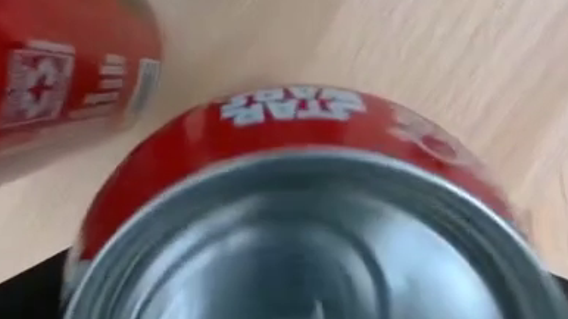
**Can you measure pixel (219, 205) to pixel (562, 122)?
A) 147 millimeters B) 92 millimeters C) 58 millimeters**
A

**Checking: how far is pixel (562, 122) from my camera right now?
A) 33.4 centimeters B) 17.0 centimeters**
B

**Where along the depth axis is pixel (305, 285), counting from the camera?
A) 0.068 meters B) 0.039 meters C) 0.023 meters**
A

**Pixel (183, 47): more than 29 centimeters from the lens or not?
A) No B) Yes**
A

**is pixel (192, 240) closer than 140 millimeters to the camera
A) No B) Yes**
B

